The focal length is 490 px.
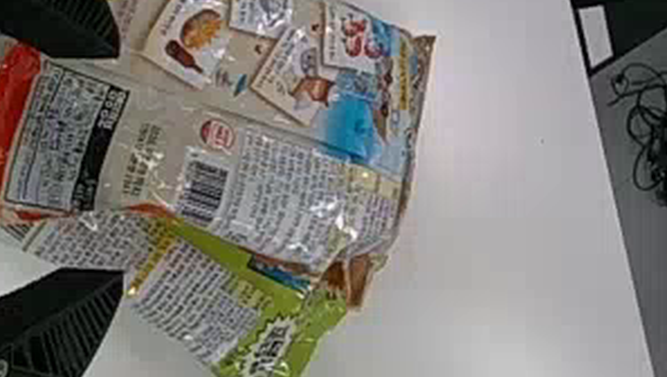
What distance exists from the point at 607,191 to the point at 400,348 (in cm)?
26.9

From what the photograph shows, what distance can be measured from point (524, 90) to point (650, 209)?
1.708 metres

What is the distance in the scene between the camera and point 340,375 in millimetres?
391

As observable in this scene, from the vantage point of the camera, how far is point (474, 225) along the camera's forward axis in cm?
42.9

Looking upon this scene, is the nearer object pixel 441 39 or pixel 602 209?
pixel 441 39

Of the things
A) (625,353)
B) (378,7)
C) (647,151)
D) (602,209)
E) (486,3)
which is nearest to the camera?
(378,7)

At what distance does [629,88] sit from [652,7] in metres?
0.266

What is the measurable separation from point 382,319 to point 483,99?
0.196 meters

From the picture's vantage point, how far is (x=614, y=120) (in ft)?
5.407

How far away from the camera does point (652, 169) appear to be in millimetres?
1776

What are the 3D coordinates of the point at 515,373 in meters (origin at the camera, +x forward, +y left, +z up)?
(0.489, -0.171, -0.176)

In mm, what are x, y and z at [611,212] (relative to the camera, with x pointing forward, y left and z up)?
(516, -278, -23)

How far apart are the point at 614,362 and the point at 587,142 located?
0.256 metres

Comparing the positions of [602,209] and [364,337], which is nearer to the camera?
[364,337]

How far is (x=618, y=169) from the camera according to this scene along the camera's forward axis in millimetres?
1716

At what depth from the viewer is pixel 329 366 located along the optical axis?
38.6 cm

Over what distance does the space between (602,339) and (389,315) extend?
28.4 cm

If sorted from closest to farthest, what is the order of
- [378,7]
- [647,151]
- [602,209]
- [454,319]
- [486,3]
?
[378,7]
[486,3]
[454,319]
[602,209]
[647,151]

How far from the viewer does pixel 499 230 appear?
0.444 m

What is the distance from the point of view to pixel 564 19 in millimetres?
441

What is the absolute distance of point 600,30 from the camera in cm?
153.7

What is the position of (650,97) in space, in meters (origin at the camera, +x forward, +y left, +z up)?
(1.701, -1.050, 0.306)

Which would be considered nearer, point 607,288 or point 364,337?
point 364,337
